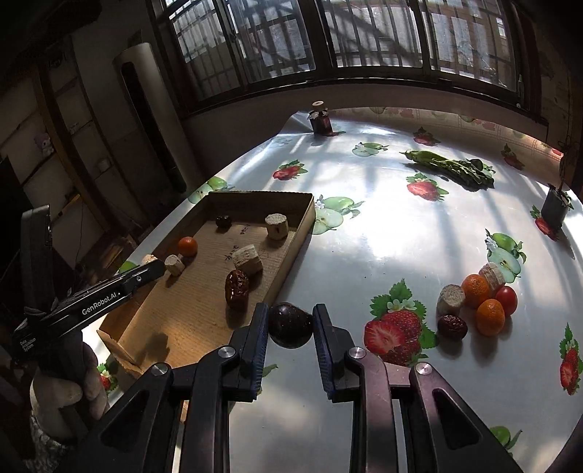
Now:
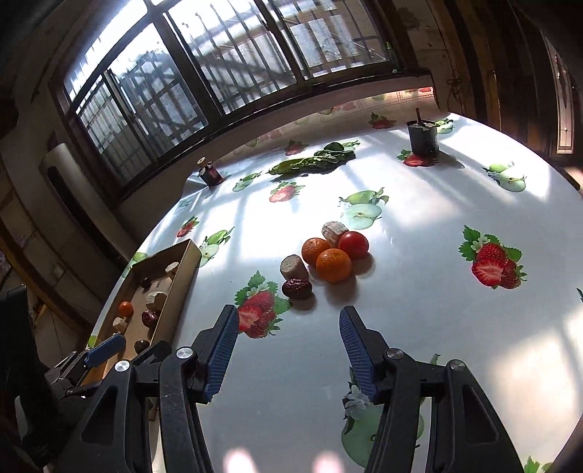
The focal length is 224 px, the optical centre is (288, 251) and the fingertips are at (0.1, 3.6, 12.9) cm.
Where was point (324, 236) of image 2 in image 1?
[484, 278]
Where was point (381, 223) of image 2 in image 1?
[520, 284]
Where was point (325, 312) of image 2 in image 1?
[470, 366]
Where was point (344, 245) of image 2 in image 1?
[501, 299]
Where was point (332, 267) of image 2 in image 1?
[496, 323]
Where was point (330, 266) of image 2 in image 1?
[495, 321]
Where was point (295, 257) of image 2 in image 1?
[460, 291]
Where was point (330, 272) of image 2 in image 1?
[490, 326]
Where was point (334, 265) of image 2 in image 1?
[498, 321]
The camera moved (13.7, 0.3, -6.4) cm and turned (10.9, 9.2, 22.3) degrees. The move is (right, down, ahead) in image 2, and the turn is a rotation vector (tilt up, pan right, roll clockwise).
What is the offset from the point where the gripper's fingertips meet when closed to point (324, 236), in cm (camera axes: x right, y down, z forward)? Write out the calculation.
Same point in image 1: (484, 278)
Lens distortion: too large to triangulate
Estimated depth: about 26.2 cm
Right of the camera = (x - centre x) * depth / focal length = (324 - 288) * 26.2 / 224 = 4.2 cm
Down from the camera = (y - centre y) * depth / focal length = (236 - 251) * 26.2 / 224 = -1.8 cm
Offset = (right, down, depth) - fingertips = (4.2, -1.8, 26.2) - (0.1, 3.6, 12.9) = (4.1, -5.4, 13.3) cm
Between the fingers? no
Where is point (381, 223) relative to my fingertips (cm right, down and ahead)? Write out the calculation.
Same point in image 1: (520, 284)
Lens distortion: too large to triangulate
Estimated depth: about 26.1 cm
Right of the camera: about 11.7 cm
Down from the camera: about -3.5 cm
Offset = (right, down, depth) - fingertips = (11.7, -3.5, 26.1) - (0.1, 3.6, 12.9) = (11.6, -7.1, 13.2) cm
Between the fingers? no
